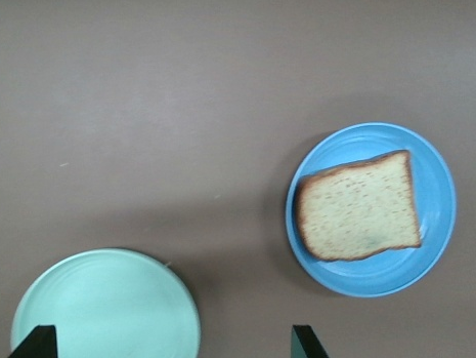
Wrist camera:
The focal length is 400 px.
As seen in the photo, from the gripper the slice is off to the right.
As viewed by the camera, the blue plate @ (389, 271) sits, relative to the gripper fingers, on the right.
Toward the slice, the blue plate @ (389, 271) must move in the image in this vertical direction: up.
